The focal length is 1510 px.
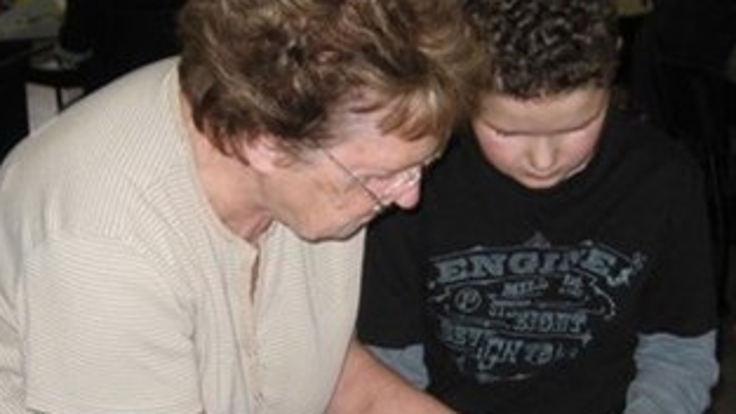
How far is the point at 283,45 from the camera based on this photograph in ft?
4.25

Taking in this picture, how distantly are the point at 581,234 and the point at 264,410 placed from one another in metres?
0.55

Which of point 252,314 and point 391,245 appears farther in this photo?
point 391,245

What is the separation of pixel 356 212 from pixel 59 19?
433 centimetres

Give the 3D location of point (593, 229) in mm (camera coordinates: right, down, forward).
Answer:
(287, 29, 1923)

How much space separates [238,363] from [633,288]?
0.65 metres

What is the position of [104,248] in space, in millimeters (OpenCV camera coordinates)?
(-234, 37, 1335)

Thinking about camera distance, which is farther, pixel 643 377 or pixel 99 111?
pixel 643 377

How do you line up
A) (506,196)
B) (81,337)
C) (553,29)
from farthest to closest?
1. (506,196)
2. (553,29)
3. (81,337)

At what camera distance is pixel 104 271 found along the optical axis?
1.33 m

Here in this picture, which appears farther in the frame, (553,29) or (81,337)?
(553,29)

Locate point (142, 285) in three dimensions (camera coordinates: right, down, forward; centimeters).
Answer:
(-20, 7, 135)

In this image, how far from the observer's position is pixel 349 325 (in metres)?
1.66

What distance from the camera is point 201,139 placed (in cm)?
142

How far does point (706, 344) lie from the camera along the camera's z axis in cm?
197

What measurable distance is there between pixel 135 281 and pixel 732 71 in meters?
3.29

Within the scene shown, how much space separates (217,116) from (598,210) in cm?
73

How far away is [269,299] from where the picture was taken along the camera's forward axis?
60.7 inches

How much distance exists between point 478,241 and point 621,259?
18 centimetres

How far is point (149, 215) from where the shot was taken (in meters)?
1.37

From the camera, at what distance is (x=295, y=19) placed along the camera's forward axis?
1.29 metres

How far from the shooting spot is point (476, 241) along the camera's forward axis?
6.32ft

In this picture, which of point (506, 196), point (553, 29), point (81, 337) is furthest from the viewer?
point (506, 196)
